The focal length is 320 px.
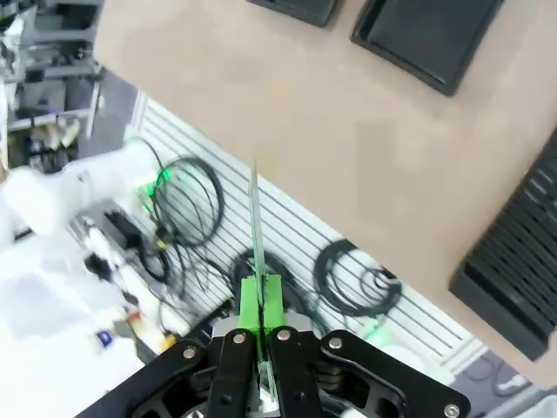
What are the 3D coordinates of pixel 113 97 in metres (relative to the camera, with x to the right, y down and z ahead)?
(-1.247, -0.889, 2.031)

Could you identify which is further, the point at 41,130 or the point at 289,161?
the point at 41,130

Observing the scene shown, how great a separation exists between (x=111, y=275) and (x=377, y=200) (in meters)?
0.979

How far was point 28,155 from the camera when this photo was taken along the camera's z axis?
2.016 m

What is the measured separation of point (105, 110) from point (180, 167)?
1890 millimetres

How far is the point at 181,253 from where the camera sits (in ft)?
2.827

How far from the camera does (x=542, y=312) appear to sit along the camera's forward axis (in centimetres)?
28.9

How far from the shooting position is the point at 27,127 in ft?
6.276

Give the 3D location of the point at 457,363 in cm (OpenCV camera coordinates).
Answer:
(37.2, 31.0, 53.6)

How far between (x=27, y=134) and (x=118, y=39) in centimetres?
221.7

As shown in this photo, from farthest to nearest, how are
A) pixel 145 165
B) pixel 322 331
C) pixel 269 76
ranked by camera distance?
pixel 145 165 > pixel 322 331 > pixel 269 76

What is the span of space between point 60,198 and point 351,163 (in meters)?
0.565

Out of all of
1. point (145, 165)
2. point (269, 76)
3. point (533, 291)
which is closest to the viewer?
point (533, 291)

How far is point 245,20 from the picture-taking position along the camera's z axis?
40.9 cm

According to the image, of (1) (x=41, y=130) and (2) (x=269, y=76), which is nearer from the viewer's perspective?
(2) (x=269, y=76)

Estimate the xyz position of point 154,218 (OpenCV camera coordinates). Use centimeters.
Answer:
(-33.6, 0.7, 80.4)

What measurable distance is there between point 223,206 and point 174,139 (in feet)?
0.716

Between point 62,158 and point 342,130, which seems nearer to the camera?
point 342,130

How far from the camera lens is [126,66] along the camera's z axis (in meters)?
0.569

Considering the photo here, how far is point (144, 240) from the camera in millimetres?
900

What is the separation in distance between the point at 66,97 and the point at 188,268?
2596mm

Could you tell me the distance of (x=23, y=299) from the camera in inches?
31.98

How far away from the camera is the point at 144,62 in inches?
21.16
